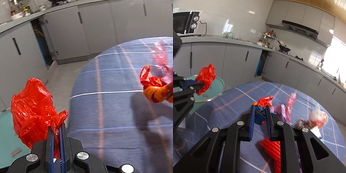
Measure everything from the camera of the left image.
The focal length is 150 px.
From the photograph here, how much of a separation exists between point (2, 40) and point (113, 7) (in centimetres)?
132.3

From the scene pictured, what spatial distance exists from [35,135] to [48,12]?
5.968 ft

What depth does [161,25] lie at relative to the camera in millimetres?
1616

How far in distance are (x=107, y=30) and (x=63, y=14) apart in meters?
0.582

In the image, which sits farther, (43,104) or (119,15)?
(119,15)

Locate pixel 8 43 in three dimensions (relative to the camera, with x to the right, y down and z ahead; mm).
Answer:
(-550, -325, 918)

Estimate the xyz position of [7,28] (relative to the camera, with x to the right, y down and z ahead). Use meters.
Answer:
(-0.548, -0.432, 0.879)

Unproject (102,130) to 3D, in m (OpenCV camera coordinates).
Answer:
(0.026, 0.064, 0.206)

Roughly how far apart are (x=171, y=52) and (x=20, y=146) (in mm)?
550

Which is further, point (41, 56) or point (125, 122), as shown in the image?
point (41, 56)

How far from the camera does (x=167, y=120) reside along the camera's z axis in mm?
206

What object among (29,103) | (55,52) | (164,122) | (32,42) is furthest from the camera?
(55,52)

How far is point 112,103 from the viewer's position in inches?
10.17

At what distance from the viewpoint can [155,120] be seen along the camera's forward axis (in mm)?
211

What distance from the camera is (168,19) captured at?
5.097 feet

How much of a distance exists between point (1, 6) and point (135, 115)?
2.173 m

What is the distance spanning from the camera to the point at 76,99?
0.938 ft

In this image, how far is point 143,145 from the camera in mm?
174

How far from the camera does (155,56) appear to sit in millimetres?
322

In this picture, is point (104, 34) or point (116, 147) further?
point (104, 34)

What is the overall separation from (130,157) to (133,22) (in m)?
1.803

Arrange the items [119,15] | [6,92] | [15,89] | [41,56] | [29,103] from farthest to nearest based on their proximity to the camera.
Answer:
[119,15]
[41,56]
[15,89]
[6,92]
[29,103]

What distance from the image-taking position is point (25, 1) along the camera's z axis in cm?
197.3
